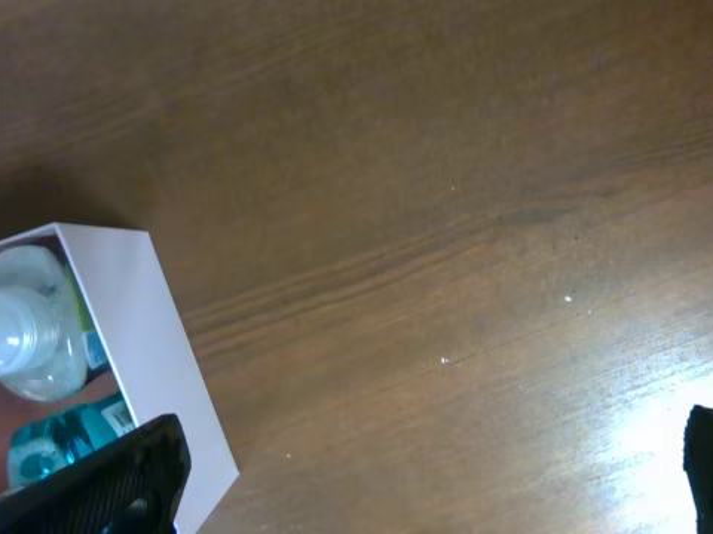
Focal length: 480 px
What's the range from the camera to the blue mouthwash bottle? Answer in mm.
Its depth is about 234 millimeters.
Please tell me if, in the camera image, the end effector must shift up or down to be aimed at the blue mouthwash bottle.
Head down to aim at the blue mouthwash bottle.
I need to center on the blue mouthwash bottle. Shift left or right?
Hmm, left.
